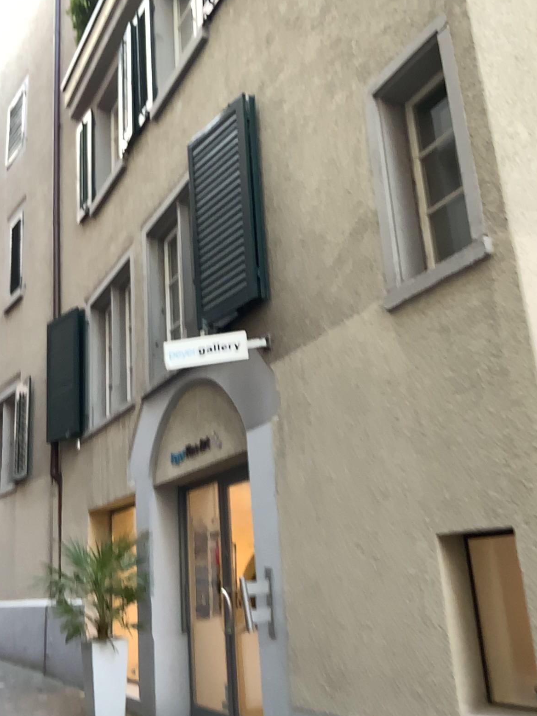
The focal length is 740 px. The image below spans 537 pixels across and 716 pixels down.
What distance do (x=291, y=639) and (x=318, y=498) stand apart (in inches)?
35.8

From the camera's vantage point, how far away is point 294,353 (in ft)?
15.1

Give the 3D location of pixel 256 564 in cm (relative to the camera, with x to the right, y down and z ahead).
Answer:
(-8, 132, 479)

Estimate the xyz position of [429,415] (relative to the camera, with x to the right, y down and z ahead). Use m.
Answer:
(0.74, 0.27, 3.46)

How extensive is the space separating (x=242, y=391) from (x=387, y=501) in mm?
1537

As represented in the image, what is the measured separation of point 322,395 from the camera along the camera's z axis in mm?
4281

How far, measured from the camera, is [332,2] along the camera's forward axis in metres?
4.47

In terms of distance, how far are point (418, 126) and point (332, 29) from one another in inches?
33.7

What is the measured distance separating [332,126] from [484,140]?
4.38 feet

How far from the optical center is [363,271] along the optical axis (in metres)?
4.02

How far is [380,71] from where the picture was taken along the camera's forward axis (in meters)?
3.93

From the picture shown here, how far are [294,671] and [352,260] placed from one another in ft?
7.84

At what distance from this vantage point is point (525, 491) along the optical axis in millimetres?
2916

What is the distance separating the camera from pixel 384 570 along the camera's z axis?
365cm

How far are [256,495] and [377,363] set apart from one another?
146cm

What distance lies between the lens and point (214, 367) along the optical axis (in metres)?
4.98

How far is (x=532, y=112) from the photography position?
11.3 feet

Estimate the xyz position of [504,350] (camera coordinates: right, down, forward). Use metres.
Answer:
(0.97, -0.03, 3.07)
